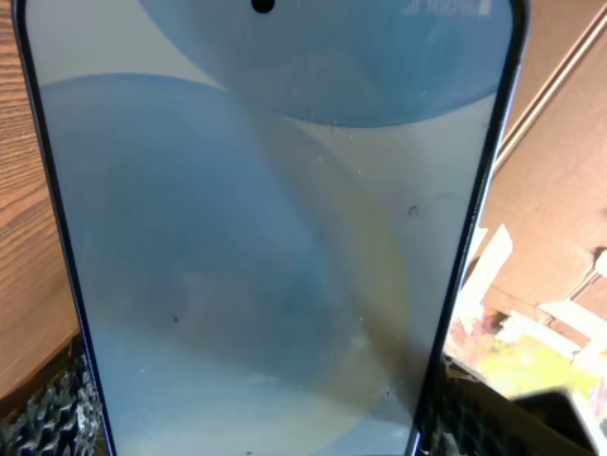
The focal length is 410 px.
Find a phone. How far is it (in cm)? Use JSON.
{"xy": [269, 131], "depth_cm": 6.5}
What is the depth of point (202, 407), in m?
0.09
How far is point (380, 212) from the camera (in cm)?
7.0
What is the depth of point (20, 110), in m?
0.19
